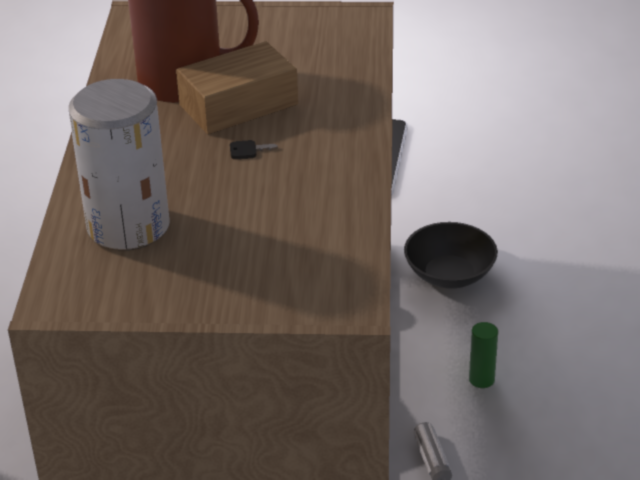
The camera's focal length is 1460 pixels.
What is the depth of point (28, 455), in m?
1.40
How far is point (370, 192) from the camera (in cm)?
119.7
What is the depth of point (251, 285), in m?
1.11
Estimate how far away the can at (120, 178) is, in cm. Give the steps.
Physical span: about 13.3 cm
Edge pixels: (109, 79), (128, 249)
Span in pixels = sqrt((128 - 109)^2 + (249 - 79)^2) = 171 px
Distance from the camera = focal length * physical span / span in pixels = 1460 * 13.3 / 171 = 113.6 cm
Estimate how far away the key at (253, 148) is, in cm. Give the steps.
Physical span: about 4.0 cm
Edge pixels: (230, 150), (277, 147)
Span in pixels = sqrt((277 - 230)^2 + (150 - 147)^2) = 47 px
Distance from the camera = focal length * physical span / span in pixels = 1460 * 4.0 / 47 = 124.3 cm
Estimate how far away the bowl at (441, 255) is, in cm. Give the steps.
Physical span: about 9.9 cm
Edge pixels: (405, 255), (497, 255)
Span in pixels = 497 - 405 = 92 px
Distance from the camera = focal length * physical span / span in pixels = 1460 * 9.9 / 92 = 157.1 cm
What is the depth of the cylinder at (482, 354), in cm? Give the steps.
Physical span: about 2.5 cm
Edge pixels: (470, 354), (496, 355)
Span in pixels = sqrt((496 - 470)^2 + (355 - 354)^2) = 26 px
Distance from the camera = focal length * physical span / span in pixels = 1460 * 2.5 / 26 = 140.4 cm
